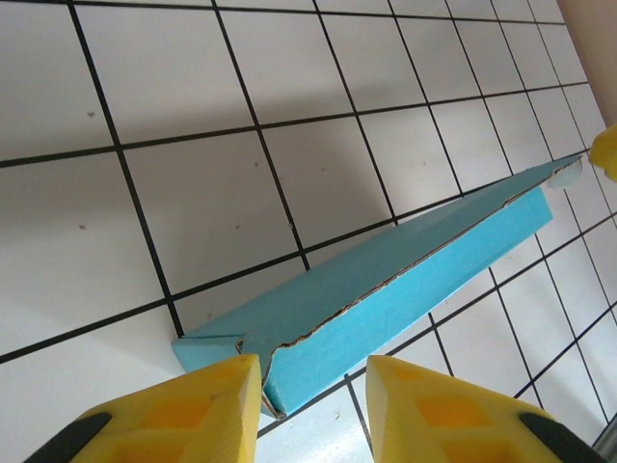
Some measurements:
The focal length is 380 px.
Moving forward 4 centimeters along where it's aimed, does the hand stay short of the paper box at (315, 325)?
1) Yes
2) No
2)
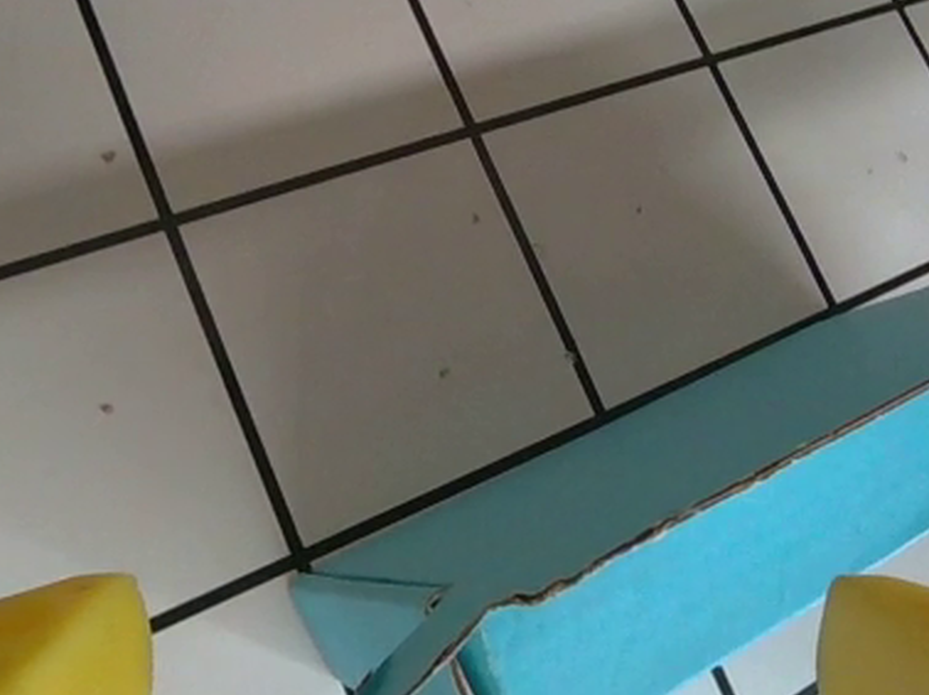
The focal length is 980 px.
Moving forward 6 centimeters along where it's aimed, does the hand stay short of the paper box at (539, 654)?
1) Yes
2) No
2)
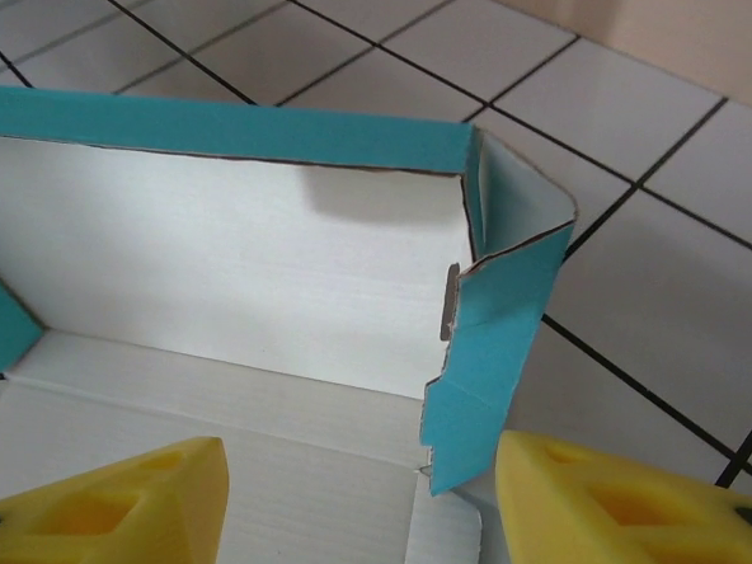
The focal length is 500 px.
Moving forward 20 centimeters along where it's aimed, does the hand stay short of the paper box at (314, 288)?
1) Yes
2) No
2)
